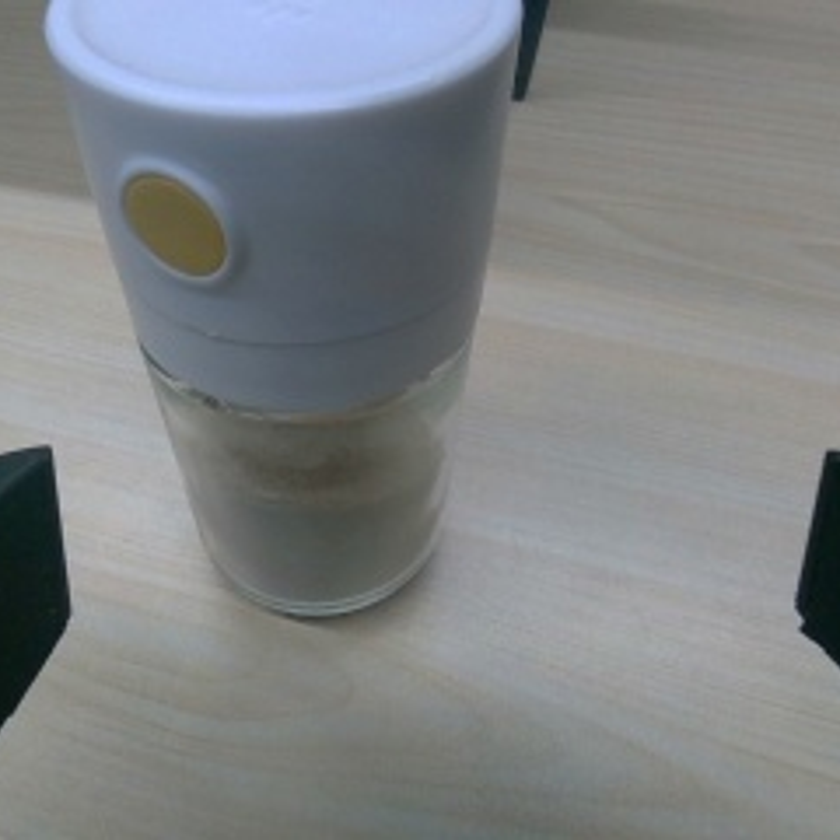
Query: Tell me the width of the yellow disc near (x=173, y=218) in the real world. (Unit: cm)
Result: It measures about 1.7 cm.
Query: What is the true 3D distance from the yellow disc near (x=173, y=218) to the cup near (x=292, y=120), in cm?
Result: The distance is about 2.4 cm.
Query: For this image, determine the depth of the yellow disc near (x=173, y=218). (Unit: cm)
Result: 10.9 cm, roughly.
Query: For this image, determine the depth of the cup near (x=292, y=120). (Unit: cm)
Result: Somewhere near 9.7 cm.
